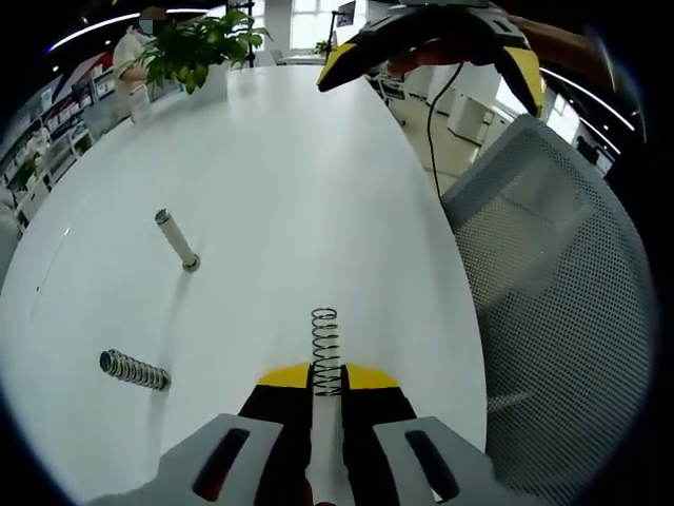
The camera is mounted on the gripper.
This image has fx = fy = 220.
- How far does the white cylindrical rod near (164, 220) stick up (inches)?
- 2.2 in
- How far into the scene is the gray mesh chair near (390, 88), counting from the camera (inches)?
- 75.7 in
